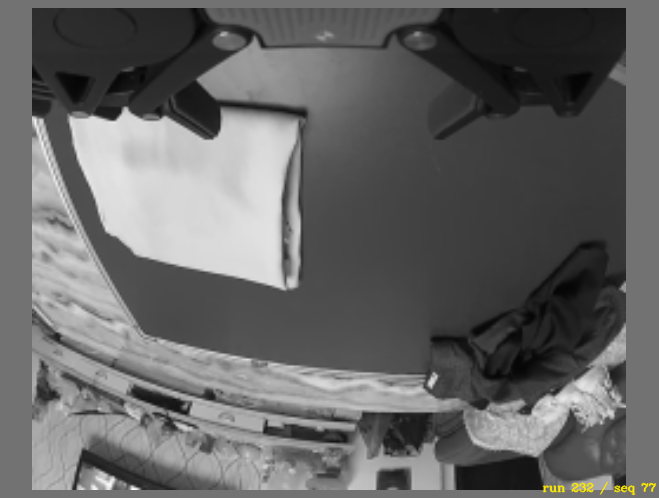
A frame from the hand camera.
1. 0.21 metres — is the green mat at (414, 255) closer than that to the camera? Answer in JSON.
{"estimate": false}
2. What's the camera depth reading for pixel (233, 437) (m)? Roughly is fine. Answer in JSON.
{"estimate_m": 1.78}
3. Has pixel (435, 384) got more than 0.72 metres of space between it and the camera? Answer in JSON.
{"estimate": false}
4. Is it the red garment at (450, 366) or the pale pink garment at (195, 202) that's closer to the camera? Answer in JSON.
{"estimate": "pale pink garment"}
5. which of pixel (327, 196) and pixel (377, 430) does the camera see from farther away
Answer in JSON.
{"estimate": "pixel (377, 430)"}
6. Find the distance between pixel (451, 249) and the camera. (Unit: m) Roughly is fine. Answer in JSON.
{"estimate_m": 0.36}
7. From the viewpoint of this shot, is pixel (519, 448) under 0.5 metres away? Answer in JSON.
{"estimate": false}
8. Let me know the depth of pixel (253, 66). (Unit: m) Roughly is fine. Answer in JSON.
{"estimate_m": 0.23}
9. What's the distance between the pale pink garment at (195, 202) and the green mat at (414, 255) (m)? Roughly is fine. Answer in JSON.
{"estimate_m": 0.24}
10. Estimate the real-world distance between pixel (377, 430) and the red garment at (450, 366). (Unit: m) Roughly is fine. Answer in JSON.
{"estimate_m": 1.63}
